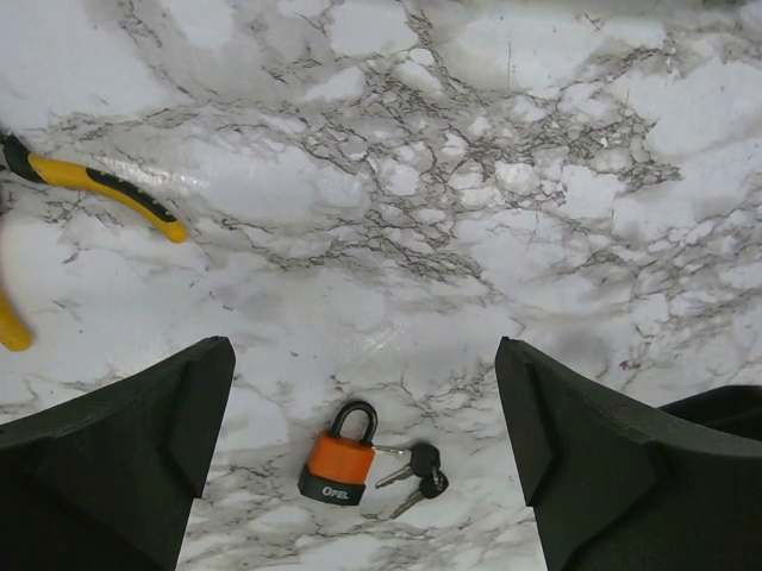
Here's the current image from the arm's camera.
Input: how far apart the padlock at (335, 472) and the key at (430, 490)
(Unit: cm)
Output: 9.1
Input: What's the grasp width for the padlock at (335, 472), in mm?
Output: 43
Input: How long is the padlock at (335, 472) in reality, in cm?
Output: 7.3
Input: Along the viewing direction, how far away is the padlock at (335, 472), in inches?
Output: 12.7
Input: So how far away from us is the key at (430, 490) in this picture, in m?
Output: 0.370
